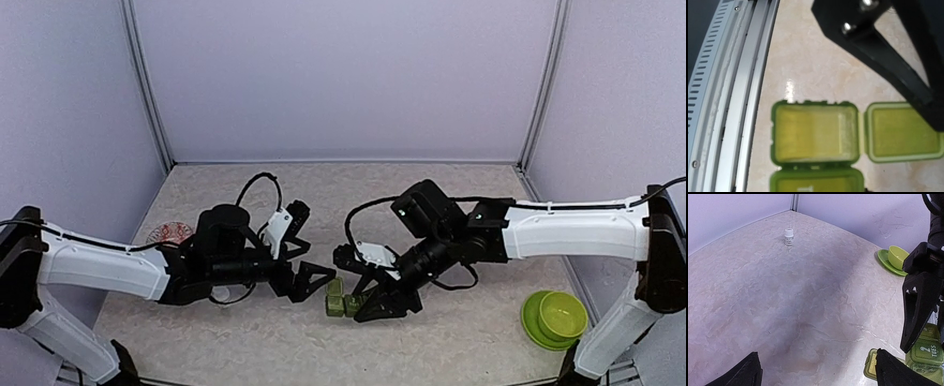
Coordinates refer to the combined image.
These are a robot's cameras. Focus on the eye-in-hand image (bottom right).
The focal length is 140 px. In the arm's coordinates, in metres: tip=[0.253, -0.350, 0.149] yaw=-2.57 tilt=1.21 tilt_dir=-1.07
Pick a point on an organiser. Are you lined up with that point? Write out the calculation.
Organiser: pixel (928, 354)
Spot straight below the gripper: (803, 379)
Offset right in the image ≈ 0.105 m
Offset up in the image ≈ -0.009 m, after correcting for the viewing angle (in raw pixels, the point is above the landing spot)
Image right, in the arm's axes = (cos(yaw), sin(yaw)) = (cos(-2.57), sin(-2.57)) = (-0.841, -0.541)
Image up, in the arm's axes = (-sin(yaw), cos(yaw)) = (0.541, -0.841)
Move = offset right * image right + offset up * image up = 0.105 * (-0.841, -0.541) + (-0.009) * (0.541, -0.841) = (-0.093, -0.049) m
New position = tip + move = (0.253, -0.350) + (-0.093, -0.049) = (0.160, -0.399) m
Length of the move = sqrt((-0.093)^2 + (-0.049)^2) = 0.105 m
Lined up (within 0.02 m)? 0.105 >= 0.02, so no
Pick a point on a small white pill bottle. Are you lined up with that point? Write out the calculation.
Small white pill bottle: pixel (788, 237)
Spot straight below the gripper: (803, 379)
Offset right in the image ≈ -0.065 m
Offset up in the image ≈ 0.377 m
Image right, in the arm's axes = (cos(yaw), sin(yaw)) = (cos(-2.57), sin(-2.57)) = (-0.841, -0.541)
Image up, in the arm's axes = (-sin(yaw), cos(yaw)) = (0.541, -0.841)
Move = offset right * image right + offset up * image up = -0.065 * (-0.841, -0.541) + 0.377 * (0.541, -0.841) = (0.259, -0.282) m
New position = tip + move = (0.253, -0.350) + (0.259, -0.282) = (0.512, -0.632) m
Length of the move = sqrt(0.259^2 + (-0.282)^2) = 0.383 m
Lined up (within 0.02 m)? 0.383 >= 0.02, so no
